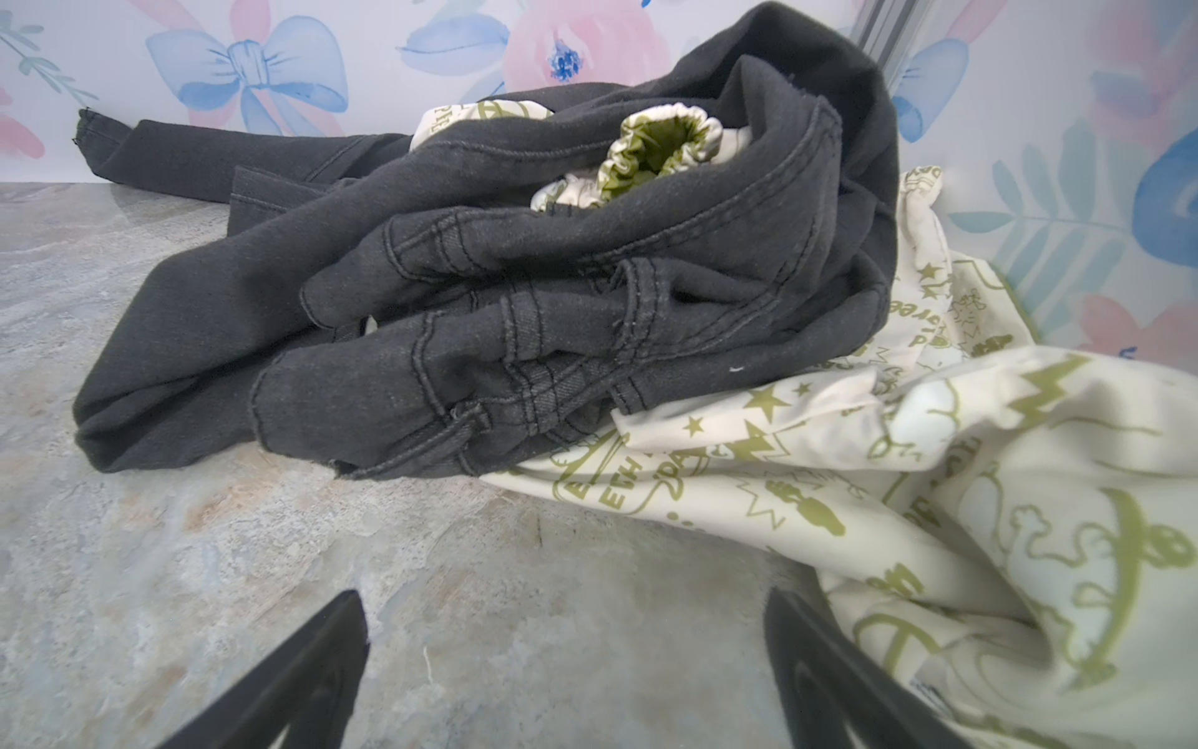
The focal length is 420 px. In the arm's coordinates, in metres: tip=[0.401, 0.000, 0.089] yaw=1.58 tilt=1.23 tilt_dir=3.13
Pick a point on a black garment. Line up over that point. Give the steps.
Black garment: at (701, 287)
Going straight down, the gripper lands at: (552, 685)
Gap right in the picture ≈ 0.046 m
Gap up in the picture ≈ 0.090 m
Picture right, in the arm's axes = (cos(yaw), sin(yaw)) = (cos(1.58), sin(1.58)) = (-0.009, 1.000)
Picture up, in the arm's axes = (-sin(yaw), cos(yaw)) = (-1.000, -0.009)
Move = gap right × picture right + gap up × picture up = 0.046 × (-0.009, 1.000) + 0.090 × (-1.000, -0.009) = (-0.090, 0.045) m
Goal = tip + move = (0.401, 0.000) + (-0.090, 0.045) = (0.311, 0.045) m
Distance to move = √((-0.090)² + 0.045²) = 0.101 m
Already lined up (within 0.02 m)? 0.101 ≥ 0.02, so no
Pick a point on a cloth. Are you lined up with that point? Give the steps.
Cloth: at (967, 466)
Going straight down, the gripper lands at: (552, 685)
Gap right in the picture ≈ 0.124 m
Gap up in the picture ≈ 0.040 m
Picture right, in the arm's axes = (cos(yaw), sin(yaw)) = (cos(1.58), sin(1.58)) = (-0.009, 1.000)
Picture up, in the arm's axes = (-sin(yaw), cos(yaw)) = (-1.000, -0.009)
Move = gap right × picture right + gap up × picture up = 0.124 × (-0.009, 1.000) + 0.040 × (-1.000, -0.009) = (-0.041, 0.124) m
Goal = tip + move = (0.401, 0.000) + (-0.041, 0.124) = (0.360, 0.124) m
Distance to move = √((-0.041)² + 0.124²) = 0.131 m
Lined up (within 0.02 m)? 0.131 ≥ 0.02, so no
